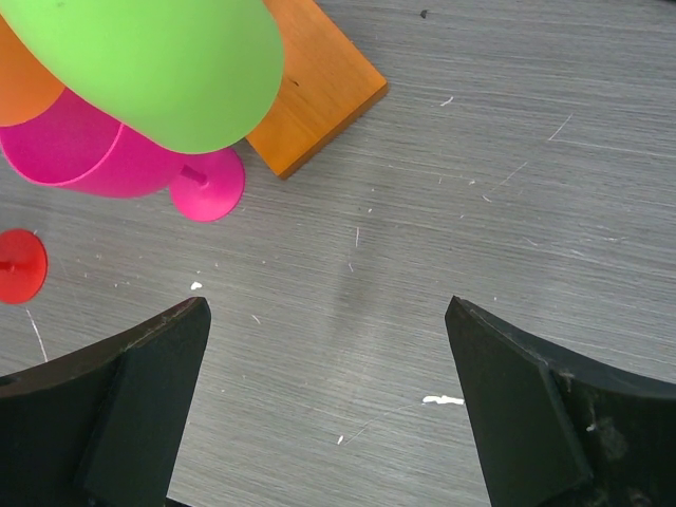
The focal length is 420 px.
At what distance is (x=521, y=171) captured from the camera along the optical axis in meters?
0.335

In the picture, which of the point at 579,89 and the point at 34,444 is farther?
the point at 579,89

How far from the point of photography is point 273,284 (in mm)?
365

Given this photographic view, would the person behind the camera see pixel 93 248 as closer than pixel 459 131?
No

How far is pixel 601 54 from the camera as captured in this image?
330 millimetres

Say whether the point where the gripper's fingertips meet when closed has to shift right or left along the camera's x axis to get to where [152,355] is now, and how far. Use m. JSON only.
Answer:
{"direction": "left", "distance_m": 0.044}

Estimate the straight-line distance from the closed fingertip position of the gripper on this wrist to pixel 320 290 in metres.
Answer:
0.208

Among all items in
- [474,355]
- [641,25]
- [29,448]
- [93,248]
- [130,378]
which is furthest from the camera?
[93,248]

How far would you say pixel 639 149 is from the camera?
0.320 m

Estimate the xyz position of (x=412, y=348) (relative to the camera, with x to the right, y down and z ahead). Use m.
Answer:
(0.066, 0.074, 0.341)

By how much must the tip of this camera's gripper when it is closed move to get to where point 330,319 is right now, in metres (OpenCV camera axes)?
(0.000, 0.034, 0.205)

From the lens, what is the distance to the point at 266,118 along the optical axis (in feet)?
1.169

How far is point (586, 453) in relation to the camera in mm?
69

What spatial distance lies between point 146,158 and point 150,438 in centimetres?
18.2

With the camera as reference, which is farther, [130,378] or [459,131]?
[459,131]

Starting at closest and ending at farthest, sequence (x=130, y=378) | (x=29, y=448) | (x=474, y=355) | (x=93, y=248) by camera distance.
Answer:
(x=29, y=448) < (x=130, y=378) < (x=474, y=355) < (x=93, y=248)

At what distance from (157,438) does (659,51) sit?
1.397ft

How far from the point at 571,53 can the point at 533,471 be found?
0.359 metres

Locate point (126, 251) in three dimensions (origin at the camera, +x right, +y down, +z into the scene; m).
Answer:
(-0.196, -0.006, 0.393)

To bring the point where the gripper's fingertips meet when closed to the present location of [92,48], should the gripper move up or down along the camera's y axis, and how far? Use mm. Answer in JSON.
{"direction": "up", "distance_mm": 81}

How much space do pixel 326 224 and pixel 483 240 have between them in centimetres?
13.0

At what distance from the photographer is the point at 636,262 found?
0.316 m

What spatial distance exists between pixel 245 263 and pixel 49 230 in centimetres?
21.1

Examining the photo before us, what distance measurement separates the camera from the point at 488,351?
11.1 centimetres

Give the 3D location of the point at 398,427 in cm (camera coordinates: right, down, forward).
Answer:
(5.4, 13.9, 33.9)

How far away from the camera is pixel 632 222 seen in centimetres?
31.8

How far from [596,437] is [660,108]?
1.188 feet
